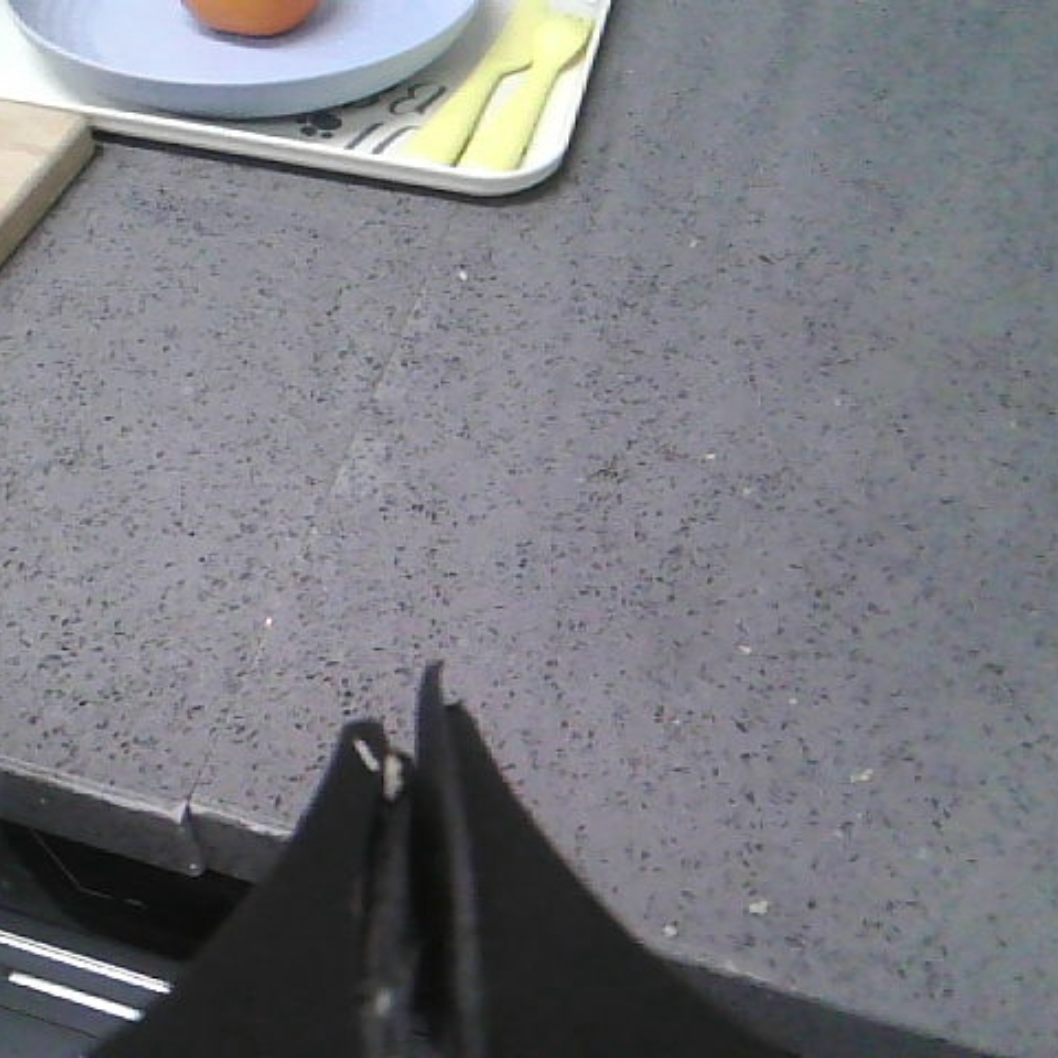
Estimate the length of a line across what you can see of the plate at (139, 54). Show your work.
Physical span ≈ 16.3 cm
Edges: (49, 59), (435, 59)
Span in pixels = 435 − 49 = 386 px
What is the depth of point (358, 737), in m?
0.107
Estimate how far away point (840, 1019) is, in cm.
24.5
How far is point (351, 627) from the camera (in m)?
0.305
